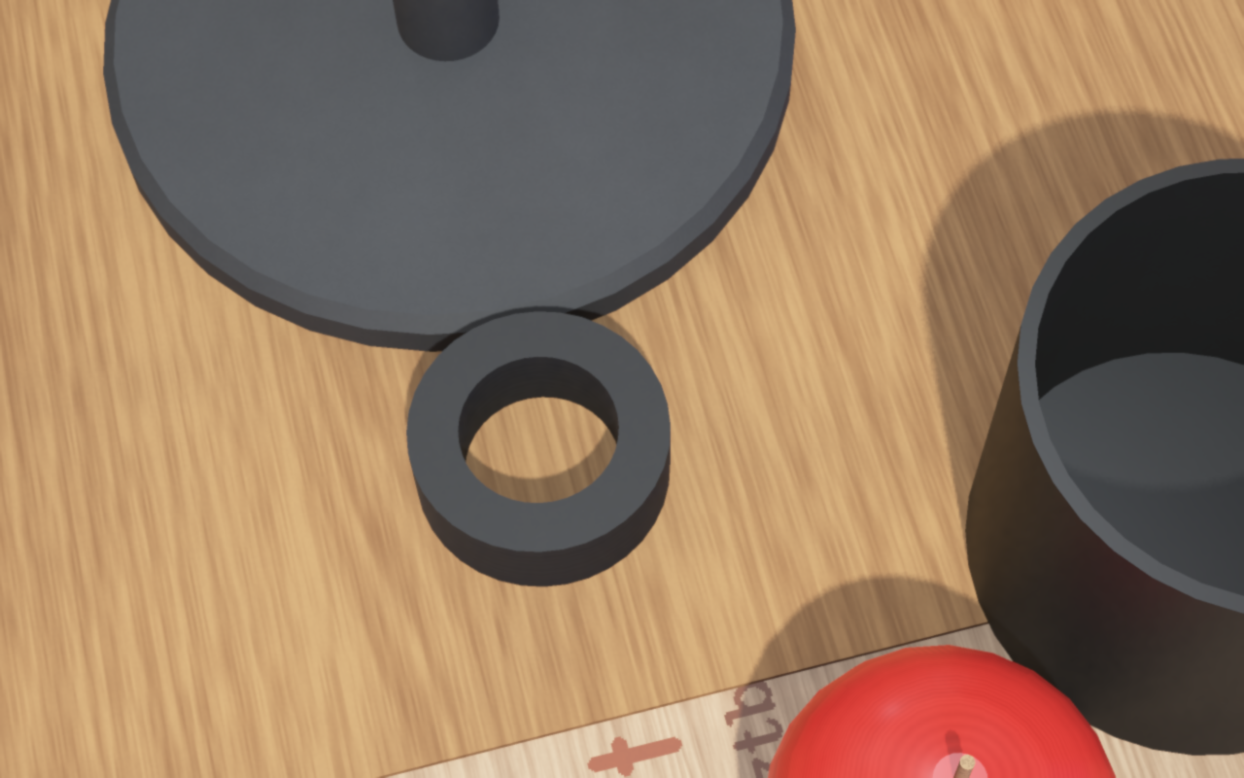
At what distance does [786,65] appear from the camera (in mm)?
501

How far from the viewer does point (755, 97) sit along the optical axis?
496 millimetres

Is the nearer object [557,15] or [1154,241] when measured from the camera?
[1154,241]

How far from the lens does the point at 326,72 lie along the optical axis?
50.0cm

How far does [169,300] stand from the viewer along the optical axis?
0.492 meters

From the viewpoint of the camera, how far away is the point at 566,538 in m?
0.446

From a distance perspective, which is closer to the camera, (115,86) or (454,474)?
(454,474)

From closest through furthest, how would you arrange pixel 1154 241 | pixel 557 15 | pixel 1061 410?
pixel 1154 241 < pixel 1061 410 < pixel 557 15

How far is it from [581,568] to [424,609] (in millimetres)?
33

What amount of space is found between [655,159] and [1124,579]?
15.1cm

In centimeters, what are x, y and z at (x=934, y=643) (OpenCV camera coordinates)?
(6.2, 5.1, 45.8)

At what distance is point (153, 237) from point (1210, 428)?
0.228 metres

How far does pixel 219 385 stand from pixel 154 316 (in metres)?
0.022

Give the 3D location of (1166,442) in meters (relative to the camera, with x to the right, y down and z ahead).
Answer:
(0.111, 0.011, 0.470)

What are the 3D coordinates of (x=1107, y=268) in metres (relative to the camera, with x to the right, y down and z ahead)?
(0.091, -0.023, 0.433)

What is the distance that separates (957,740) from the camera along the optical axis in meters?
0.388

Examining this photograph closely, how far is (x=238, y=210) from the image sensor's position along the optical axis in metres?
0.485

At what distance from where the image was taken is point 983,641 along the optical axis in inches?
18.02

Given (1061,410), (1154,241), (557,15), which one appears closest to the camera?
(1154,241)

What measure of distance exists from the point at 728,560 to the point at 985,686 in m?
0.081

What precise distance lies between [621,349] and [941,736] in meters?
0.114

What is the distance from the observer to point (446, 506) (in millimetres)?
450
